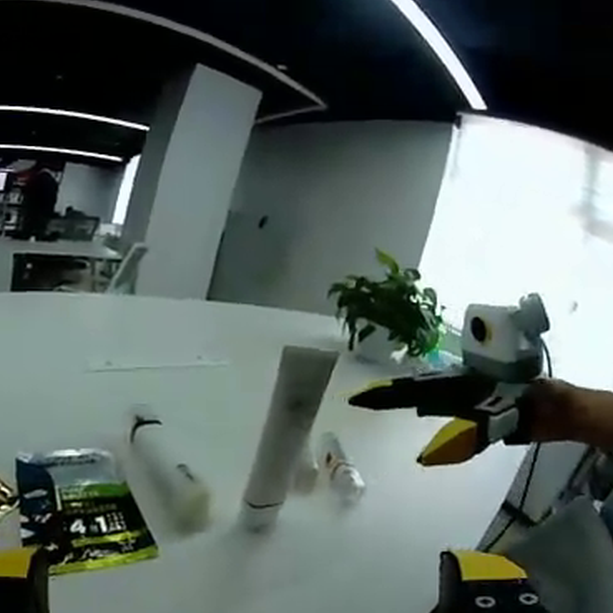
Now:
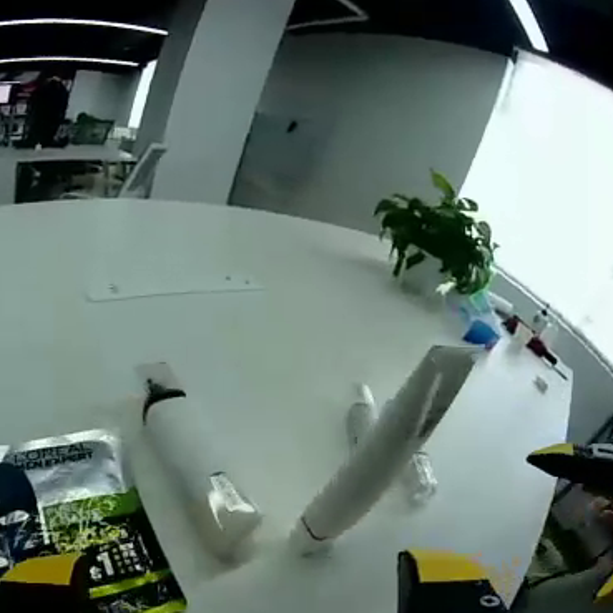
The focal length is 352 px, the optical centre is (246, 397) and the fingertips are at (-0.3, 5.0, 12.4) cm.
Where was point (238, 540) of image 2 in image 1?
[198, 508]
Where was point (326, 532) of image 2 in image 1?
[261, 497]
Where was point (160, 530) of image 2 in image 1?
[142, 506]
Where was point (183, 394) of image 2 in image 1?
[160, 423]
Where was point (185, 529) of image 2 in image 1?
[160, 507]
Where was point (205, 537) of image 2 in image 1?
[174, 510]
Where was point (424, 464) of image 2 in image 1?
[352, 472]
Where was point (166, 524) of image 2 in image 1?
[147, 503]
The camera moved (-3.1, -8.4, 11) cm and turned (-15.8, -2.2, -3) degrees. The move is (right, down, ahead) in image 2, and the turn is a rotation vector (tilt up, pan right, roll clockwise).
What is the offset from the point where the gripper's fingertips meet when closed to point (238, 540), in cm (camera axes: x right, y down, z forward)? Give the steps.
Match in image 1: (198, 508)
Lens distortion: small
Without the rotation = (198, 508) rotated by (15.8, 2.2, 3) degrees = (211, 405)
Parallax in y = 405 - 540 = -135 px
Pixels from centre = 405 - 397 = 8 px
Depth = (focal length × move down - pixels from centre × move ahead) / parallax = (352 × (-8.4) - 8 × 11) / (-135) = (-2956.8 - 88) / (-135) = -3044.8 / (-135) = 22.6 cm
Right of the camera ≈ -0.6 cm
Down from the camera ≈ 9.8 cm
From the fingertips = (right, down, depth) - fingertips = (-0.6, 9.8, 22.6) - (-0.3, 5.0, 12.4) = (-0.3, 4.8, 10.2) cm
Would closing now pinch that exact spot? no
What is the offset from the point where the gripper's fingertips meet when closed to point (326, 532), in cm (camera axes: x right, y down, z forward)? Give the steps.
Match in image 1: (261, 497)
Lens distortion: small
Without the rotation = (261, 497) rotated by (15.8, 2.2, 3) degrees = (271, 398)
Parallax in y = 398 - 532 = -134 px
Pixels from centre = 398 - 397 = 1 px
Depth = (focal length × move down - pixels from centre × move ahead) / parallax = (352 × (-8.4) - 1 × 11) / (-134) = (-2956.8 - 11) / (-134) = -2967.8 / (-134) = 22.1 cm
Right of the camera ≈ 5.4 cm
Down from the camera ≈ 9.2 cm
From the fingertips = (right, down, depth) - fingertips = (5.4, 9.2, 22.1) - (-0.3, 5.0, 12.4) = (5.7, 4.2, 9.7) cm
Would closing now pinch that exact spot? no
